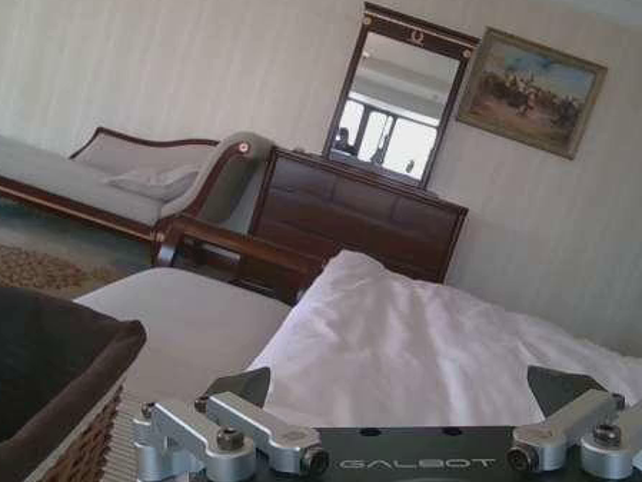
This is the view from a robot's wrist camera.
[request] whats closer to the camera point (528, 25) or the basket seen at (9, 469)
A. the basket seen at (9, 469) B. point (528, 25)
[reply] A
[request] Checking: how far is point (147, 190) from my camera right now?
A. 3.03 metres B. 2.11 metres
[reply] A
[request] Checking: how far is point (528, 341) from my camera right now?
A. 1.31 metres B. 2.76 metres
[reply] A
[request] Less than 7 metres between the lens and point (137, 266)?
A. Yes B. No
[reply] A
[request] Estimate the true distance between the basket seen at (9, 469) and point (528, 25).
A. 3.69 metres B. 2.00 metres C. 0.58 metres D. 1.08 metres
[reply] A
[request] ok so point (386, 362) and point (236, 190), which one is further away from the camera in this shot
A. point (236, 190) B. point (386, 362)
[reply] A
[request] Check whether the distance from the camera to point (328, 213) is below 4 metres.
A. Yes B. No
[reply] A
